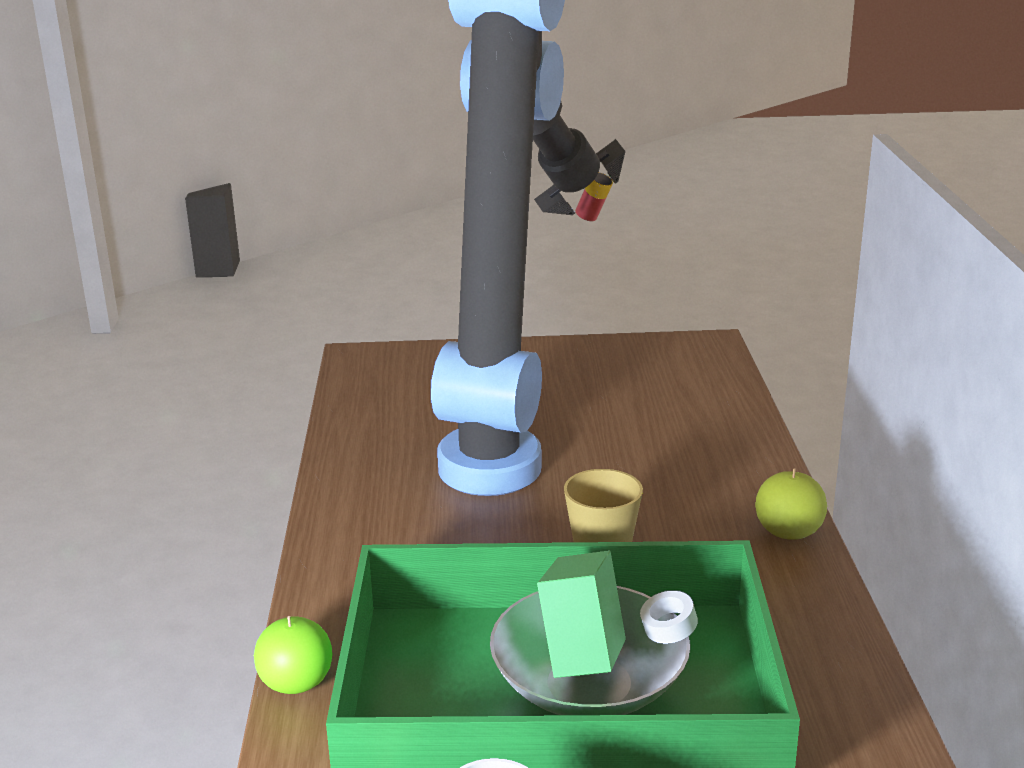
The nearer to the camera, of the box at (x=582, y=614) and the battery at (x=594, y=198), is the box.
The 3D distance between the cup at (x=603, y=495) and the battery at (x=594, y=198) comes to 0.54 meters.
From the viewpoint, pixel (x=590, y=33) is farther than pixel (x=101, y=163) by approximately 1.11 meters.
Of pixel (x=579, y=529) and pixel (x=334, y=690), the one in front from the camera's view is pixel (x=334, y=690).
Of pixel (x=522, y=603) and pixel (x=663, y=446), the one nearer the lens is pixel (x=522, y=603).
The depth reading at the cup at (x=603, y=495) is 1.40 meters.
